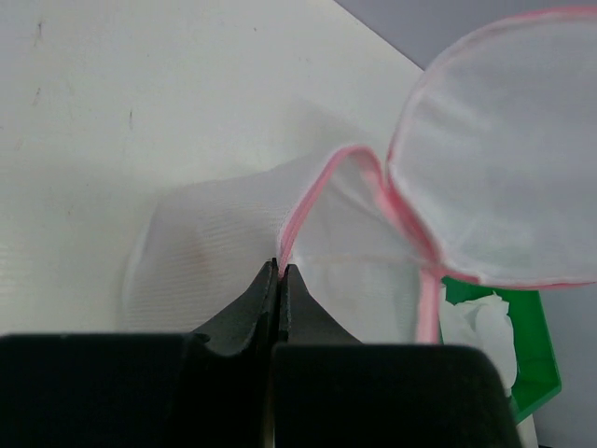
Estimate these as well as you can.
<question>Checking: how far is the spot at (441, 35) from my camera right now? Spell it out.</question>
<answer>Sixty-two centimetres</answer>
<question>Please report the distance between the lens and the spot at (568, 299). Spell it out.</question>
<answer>Sixty-eight centimetres</answer>
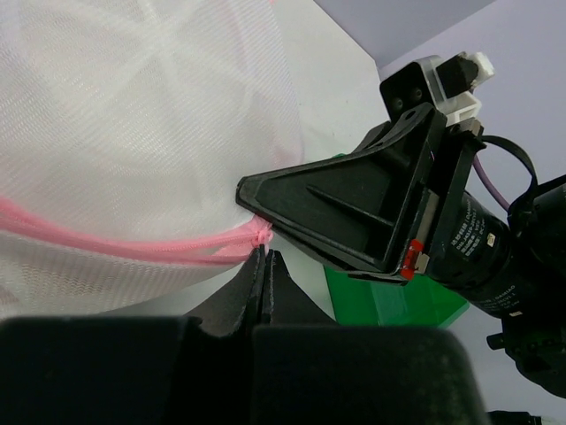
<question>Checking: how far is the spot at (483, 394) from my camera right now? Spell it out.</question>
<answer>Sixty-seven centimetres</answer>
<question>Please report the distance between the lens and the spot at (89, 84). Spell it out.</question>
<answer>Twelve centimetres</answer>
